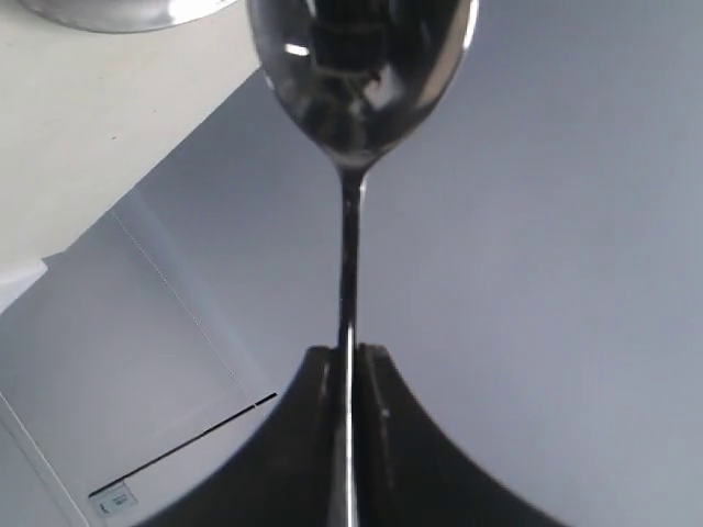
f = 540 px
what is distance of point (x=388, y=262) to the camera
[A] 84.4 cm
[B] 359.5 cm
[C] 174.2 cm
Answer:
[A] 84.4 cm
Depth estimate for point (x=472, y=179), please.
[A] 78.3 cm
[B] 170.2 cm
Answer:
[A] 78.3 cm
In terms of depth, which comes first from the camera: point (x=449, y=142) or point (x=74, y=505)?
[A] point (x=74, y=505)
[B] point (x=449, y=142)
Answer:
[B] point (x=449, y=142)
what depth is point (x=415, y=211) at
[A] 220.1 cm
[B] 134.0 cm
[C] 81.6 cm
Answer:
[C] 81.6 cm
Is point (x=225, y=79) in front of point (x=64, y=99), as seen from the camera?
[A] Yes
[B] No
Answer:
[B] No
